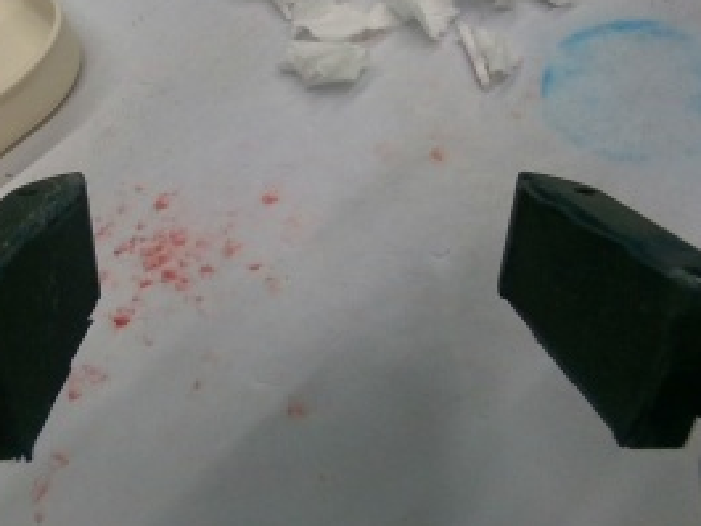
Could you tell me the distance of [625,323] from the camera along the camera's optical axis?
0.082m

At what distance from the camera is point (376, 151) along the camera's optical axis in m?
0.158

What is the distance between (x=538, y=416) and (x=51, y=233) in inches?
3.81

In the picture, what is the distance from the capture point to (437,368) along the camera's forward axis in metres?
0.127

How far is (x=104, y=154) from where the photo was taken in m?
0.173

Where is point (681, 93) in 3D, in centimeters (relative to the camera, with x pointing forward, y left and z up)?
(15.3, -8.1, 4.2)

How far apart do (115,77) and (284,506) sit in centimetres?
15.3

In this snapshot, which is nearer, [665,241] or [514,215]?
[665,241]

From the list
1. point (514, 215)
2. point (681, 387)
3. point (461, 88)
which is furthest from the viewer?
point (461, 88)

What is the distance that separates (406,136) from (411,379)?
0.222ft

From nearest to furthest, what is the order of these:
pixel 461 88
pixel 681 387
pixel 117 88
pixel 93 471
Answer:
1. pixel 681 387
2. pixel 93 471
3. pixel 461 88
4. pixel 117 88

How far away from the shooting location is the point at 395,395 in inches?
4.92

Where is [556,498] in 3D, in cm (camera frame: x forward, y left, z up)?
(11.2, -3.7, -4.3)

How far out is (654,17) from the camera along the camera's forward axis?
16.7cm

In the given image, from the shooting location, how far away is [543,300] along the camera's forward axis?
0.098 m

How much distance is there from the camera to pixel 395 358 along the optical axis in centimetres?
12.9

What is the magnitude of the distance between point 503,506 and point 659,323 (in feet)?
0.175

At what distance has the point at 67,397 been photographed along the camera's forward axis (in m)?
0.134

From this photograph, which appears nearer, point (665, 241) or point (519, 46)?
point (665, 241)

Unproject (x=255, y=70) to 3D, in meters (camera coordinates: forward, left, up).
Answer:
(0.181, 0.031, 0.062)

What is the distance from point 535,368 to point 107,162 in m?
0.134

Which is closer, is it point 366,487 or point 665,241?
point 665,241

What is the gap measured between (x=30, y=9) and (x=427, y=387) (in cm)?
21.0
